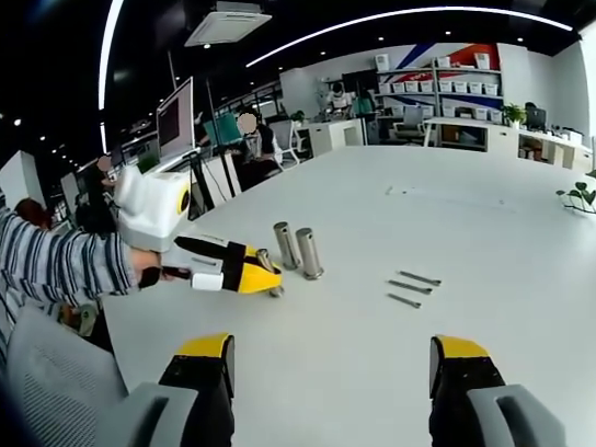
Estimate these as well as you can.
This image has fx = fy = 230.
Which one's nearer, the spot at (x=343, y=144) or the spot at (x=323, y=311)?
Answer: the spot at (x=323, y=311)
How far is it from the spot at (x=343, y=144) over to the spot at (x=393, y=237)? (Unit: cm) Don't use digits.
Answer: three hundred sixty-five centimetres
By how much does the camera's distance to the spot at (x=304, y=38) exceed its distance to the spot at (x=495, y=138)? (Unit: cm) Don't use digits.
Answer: two hundred sixteen centimetres
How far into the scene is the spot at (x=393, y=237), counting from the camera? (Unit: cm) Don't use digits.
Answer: thirty-three centimetres
